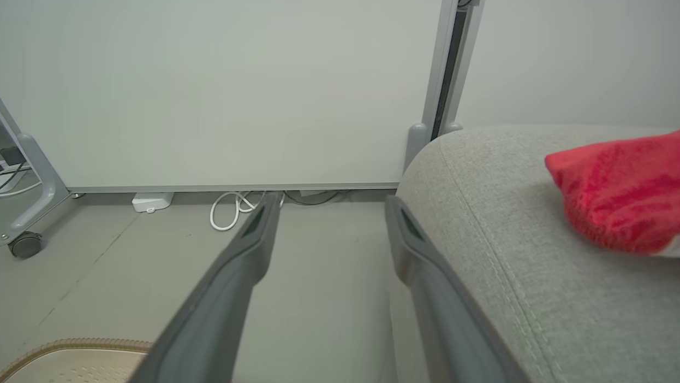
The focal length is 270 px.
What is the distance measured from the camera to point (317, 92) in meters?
0.558

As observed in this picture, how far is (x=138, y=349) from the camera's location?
0.299 metres

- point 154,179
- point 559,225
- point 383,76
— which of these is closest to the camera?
point 559,225

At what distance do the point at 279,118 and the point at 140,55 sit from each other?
0.969 feet

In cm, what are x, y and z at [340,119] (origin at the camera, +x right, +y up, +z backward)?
(0.0, 16.0, -59.5)

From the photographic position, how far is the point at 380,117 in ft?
1.950

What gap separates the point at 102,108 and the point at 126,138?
3.05 inches

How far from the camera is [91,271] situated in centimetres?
56.6

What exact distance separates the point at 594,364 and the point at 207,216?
0.764 metres

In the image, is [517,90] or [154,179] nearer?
[517,90]

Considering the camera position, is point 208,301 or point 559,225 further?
point 559,225

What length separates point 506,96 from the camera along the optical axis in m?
0.570

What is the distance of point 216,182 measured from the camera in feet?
2.261

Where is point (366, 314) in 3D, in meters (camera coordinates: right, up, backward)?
(0.048, -0.230, -0.499)

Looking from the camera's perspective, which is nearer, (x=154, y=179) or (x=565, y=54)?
(x=565, y=54)

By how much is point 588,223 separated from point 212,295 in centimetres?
19.5

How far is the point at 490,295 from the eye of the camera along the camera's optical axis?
6.71 inches

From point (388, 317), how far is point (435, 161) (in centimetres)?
32.5

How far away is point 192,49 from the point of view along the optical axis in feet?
1.646

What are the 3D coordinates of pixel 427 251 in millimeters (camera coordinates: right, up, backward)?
(25, -17, -78)

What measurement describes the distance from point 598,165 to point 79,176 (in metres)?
0.995

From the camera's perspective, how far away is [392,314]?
0.357m

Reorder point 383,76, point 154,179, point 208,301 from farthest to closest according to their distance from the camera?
point 154,179
point 383,76
point 208,301
